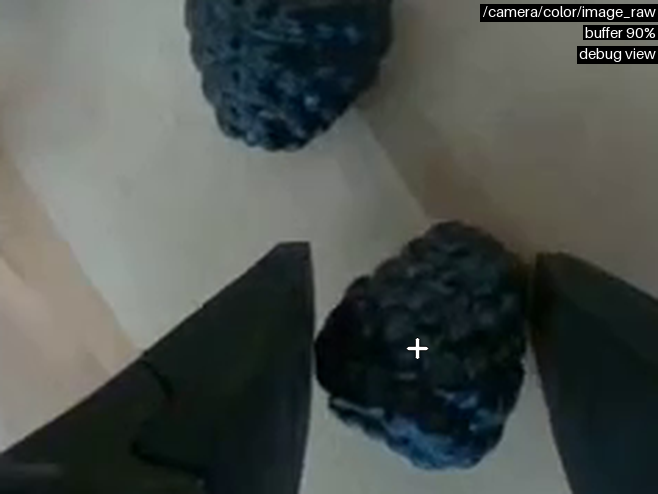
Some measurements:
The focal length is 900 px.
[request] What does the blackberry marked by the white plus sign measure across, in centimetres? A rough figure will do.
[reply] 2 centimeters
